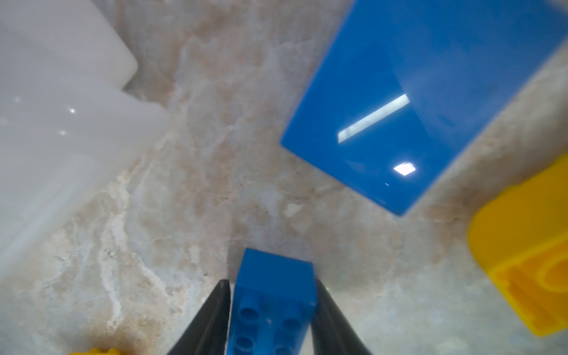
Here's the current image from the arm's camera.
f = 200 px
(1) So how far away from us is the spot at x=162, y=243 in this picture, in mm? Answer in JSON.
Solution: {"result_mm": 100}
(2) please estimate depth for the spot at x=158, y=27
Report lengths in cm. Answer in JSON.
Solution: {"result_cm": 6.6}
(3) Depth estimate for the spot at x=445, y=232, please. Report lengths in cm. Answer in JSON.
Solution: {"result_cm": 7.9}
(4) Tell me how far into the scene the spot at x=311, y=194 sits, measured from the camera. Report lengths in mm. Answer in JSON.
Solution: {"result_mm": 81}
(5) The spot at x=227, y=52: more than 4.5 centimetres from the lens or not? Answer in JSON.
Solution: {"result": true}
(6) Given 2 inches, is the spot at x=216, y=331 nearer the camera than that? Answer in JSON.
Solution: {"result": false}
